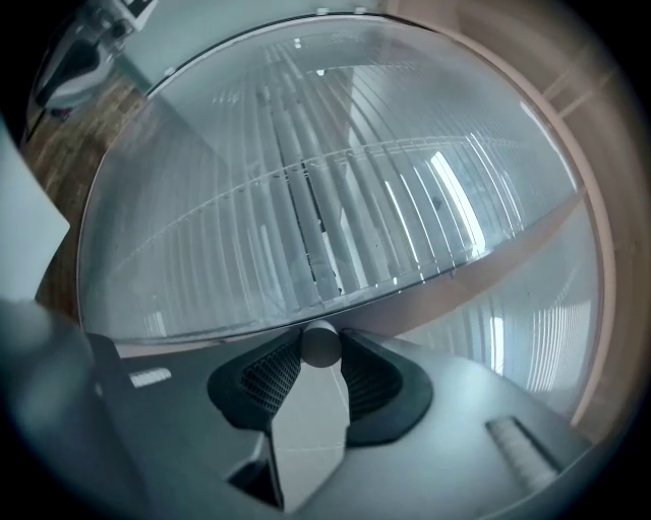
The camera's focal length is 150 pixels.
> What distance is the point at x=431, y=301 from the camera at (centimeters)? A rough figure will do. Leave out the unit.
11
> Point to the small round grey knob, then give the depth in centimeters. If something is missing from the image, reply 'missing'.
x=321, y=343, 10cm
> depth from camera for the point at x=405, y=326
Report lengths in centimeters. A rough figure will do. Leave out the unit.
11
